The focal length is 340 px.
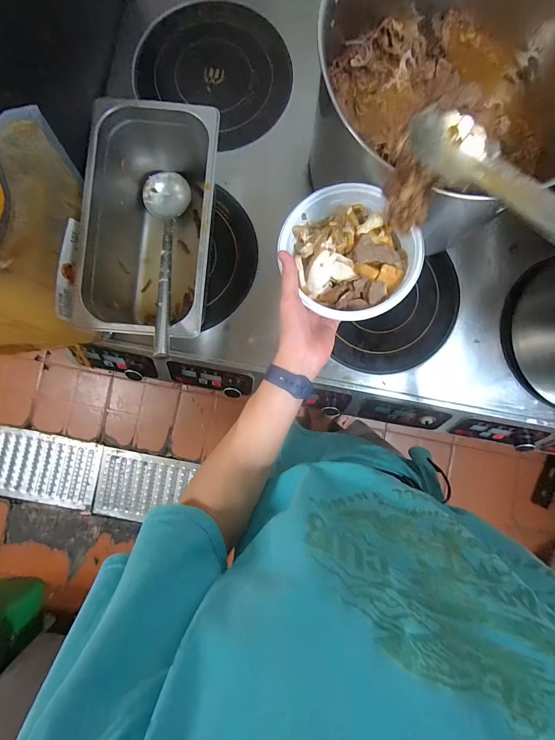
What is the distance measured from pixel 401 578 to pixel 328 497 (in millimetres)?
106

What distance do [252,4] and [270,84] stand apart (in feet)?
0.47

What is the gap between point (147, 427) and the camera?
4.761ft

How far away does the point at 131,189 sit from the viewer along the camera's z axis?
54.8cm

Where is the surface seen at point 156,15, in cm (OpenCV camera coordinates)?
(-22.4, -65.2, 61.7)

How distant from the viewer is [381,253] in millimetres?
408

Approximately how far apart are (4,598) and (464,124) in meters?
1.68

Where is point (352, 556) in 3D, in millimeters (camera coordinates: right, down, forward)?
(59, 146, 262)

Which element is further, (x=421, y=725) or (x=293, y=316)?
(x=293, y=316)

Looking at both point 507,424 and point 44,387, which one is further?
point 44,387

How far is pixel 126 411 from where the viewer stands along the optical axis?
4.751 ft

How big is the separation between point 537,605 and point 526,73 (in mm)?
689

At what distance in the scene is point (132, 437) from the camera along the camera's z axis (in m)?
1.45

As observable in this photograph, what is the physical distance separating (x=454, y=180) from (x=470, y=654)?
0.34m

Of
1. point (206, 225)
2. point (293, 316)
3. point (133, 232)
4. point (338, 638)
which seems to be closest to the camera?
point (338, 638)

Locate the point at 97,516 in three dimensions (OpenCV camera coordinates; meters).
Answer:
(-0.773, 0.627, 1.436)

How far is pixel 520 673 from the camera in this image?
187 mm

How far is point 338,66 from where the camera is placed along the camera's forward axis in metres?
0.49

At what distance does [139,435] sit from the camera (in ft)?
4.76

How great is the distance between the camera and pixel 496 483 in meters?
1.41

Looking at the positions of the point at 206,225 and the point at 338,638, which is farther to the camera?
the point at 206,225

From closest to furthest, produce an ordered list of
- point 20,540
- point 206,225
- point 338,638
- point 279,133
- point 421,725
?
point 421,725, point 338,638, point 206,225, point 279,133, point 20,540

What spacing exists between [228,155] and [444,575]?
74.0cm
